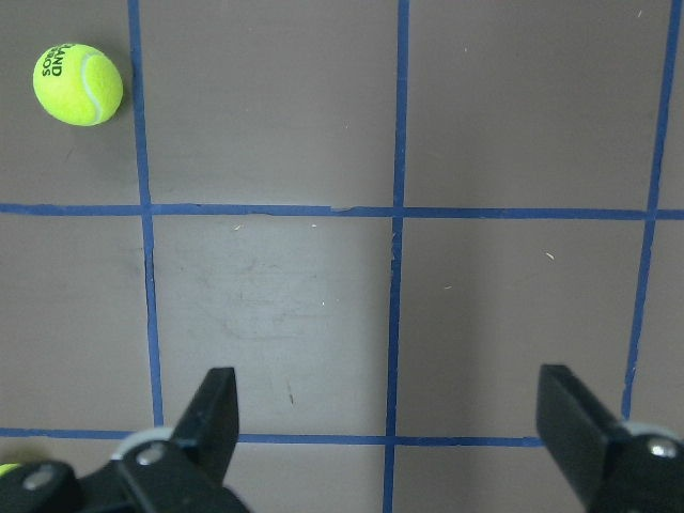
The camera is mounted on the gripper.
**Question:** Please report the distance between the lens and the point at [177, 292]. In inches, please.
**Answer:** Its depth is about 19.3 inches.

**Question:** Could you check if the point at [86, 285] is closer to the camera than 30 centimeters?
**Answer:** Nope

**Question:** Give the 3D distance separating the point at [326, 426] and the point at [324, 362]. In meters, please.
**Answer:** About 0.071 meters.

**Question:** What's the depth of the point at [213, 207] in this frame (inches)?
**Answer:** Approximately 18.7 inches.

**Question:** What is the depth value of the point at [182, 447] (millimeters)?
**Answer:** 108 millimeters or so.

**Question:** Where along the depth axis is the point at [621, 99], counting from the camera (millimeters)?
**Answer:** Close to 454 millimeters.

